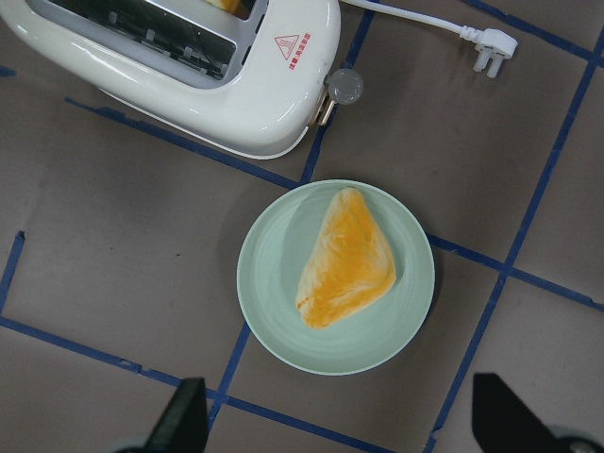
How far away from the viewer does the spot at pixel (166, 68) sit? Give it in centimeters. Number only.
28.5
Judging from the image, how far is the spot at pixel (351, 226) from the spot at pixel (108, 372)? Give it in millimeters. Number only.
298
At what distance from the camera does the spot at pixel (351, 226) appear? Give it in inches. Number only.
16.3
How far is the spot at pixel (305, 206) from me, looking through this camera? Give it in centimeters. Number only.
44.5
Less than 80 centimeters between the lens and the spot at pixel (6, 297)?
Yes.
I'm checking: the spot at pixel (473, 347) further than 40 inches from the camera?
No.
